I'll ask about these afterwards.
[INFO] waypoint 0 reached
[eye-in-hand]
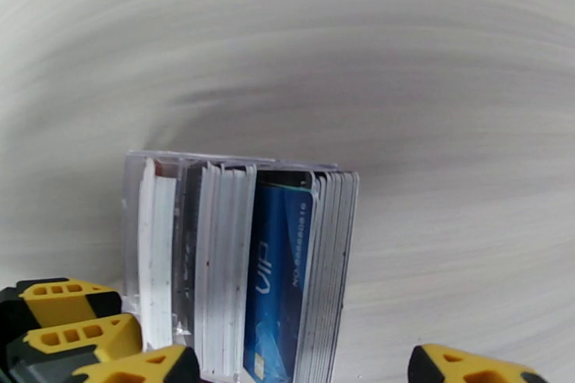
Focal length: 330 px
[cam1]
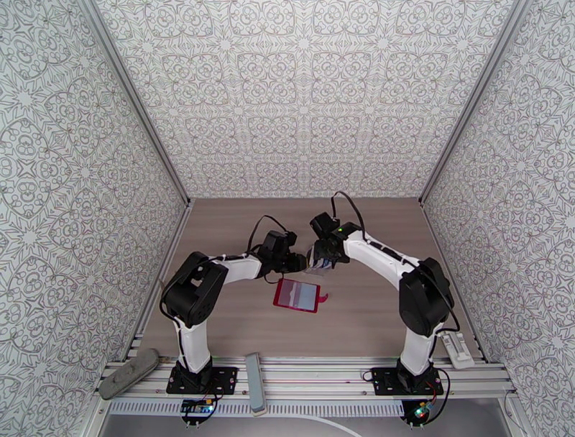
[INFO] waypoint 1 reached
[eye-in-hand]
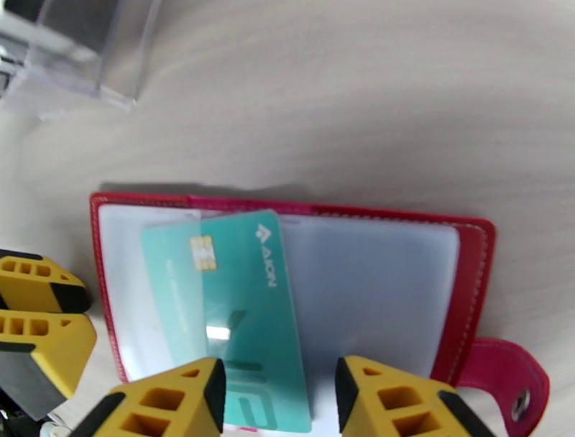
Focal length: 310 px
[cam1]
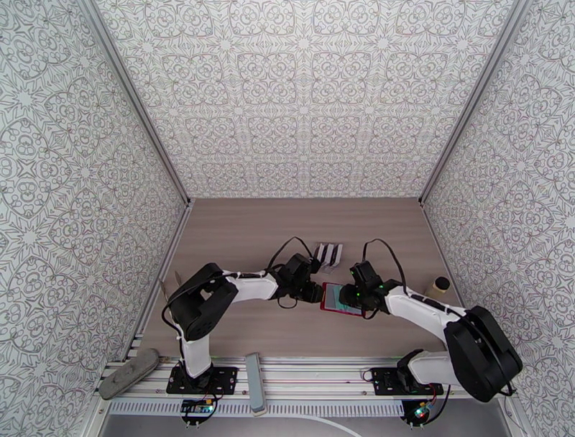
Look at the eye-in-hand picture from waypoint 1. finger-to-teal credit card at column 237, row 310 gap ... 28 mm.
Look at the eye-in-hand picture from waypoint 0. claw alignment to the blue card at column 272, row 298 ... Left by 15 mm; up by 1 mm.
